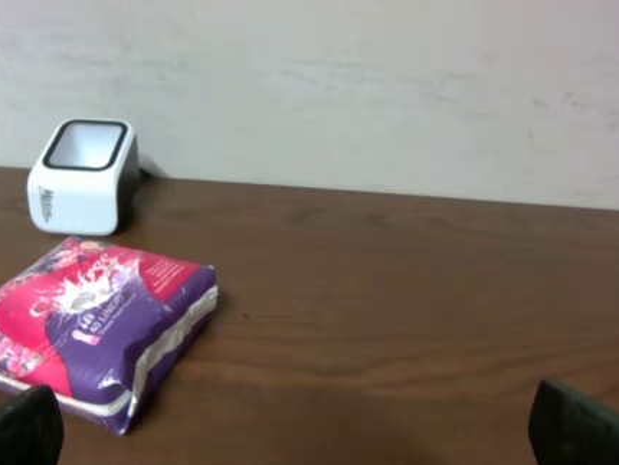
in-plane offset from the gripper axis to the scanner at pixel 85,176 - 196 mm to the left, 43 mm down
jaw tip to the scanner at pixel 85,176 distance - 416 mm
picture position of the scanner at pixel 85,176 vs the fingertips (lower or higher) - higher
